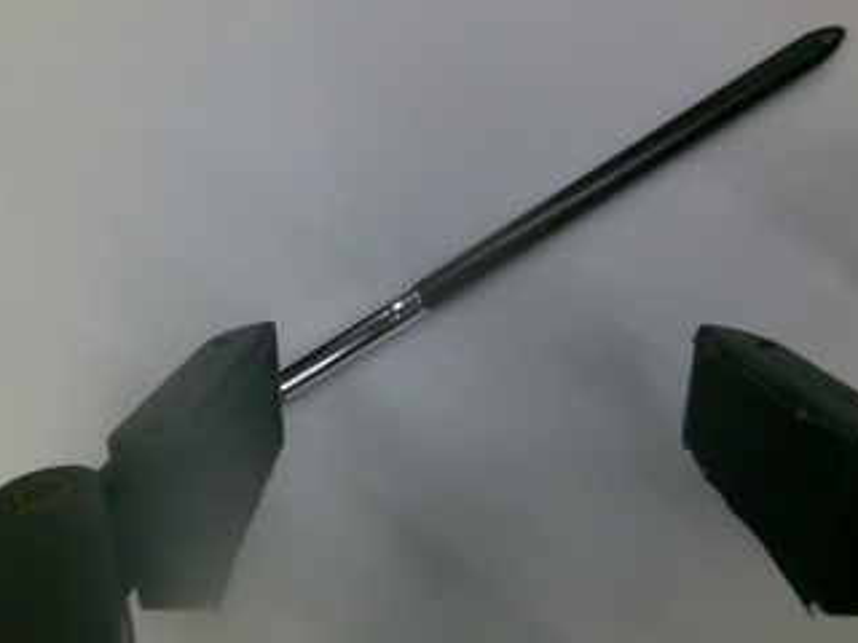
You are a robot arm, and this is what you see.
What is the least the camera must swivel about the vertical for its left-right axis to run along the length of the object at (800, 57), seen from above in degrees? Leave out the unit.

32

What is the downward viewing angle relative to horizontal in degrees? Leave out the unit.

79

